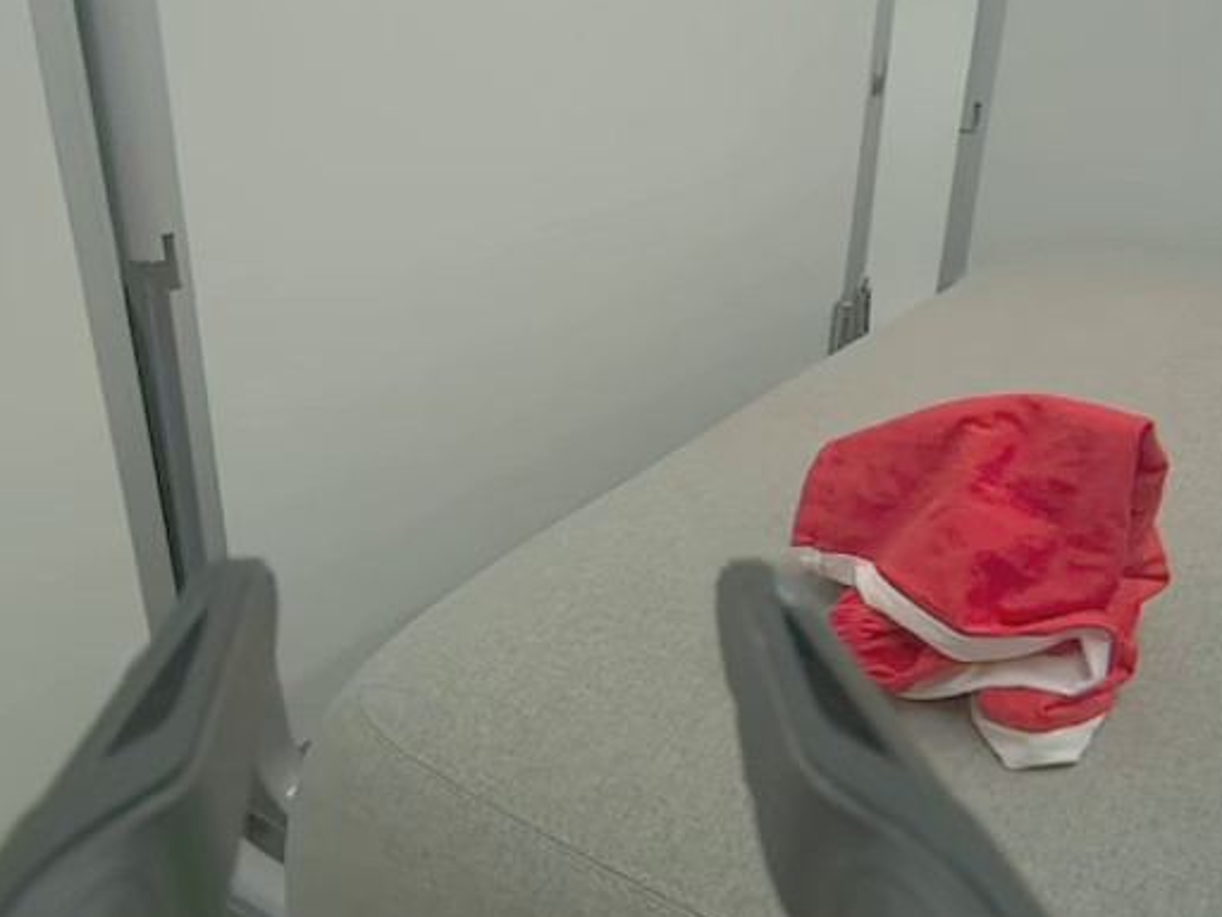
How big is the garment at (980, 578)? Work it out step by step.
Physical size ~ 14.0 cm
Edges: (980, 397), (980, 734)
Size in the image = 734 - 397 = 337 px
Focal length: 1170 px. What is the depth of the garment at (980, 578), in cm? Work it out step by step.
Depth = focal length * physical size / size in the image = 1170 * 14.0 / 337 = 48.6 cm
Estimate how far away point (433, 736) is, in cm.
53.1
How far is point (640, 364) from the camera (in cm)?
119.8
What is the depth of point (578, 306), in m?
1.076
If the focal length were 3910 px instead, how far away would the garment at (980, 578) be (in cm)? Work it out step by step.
Depth = focal length * physical size / size in the image = 3910 * 14.0 / 337 = 162.4 cm
